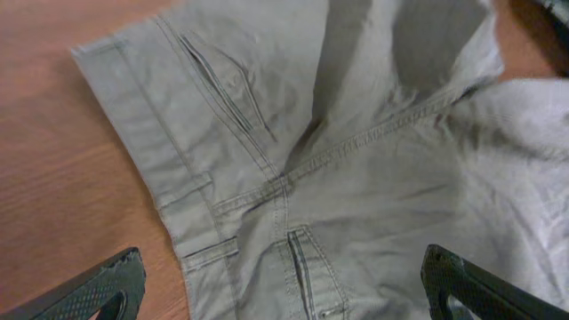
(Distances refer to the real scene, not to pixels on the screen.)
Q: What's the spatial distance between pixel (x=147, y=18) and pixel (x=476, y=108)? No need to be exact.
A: About 42 centimeters.
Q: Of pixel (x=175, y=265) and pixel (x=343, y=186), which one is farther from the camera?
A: Pixel (x=343, y=186).
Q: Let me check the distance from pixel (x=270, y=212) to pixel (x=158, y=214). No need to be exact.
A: About 10 centimeters.
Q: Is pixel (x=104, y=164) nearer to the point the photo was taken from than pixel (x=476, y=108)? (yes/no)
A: Yes.
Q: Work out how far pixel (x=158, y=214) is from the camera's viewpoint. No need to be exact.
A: About 26 centimeters.
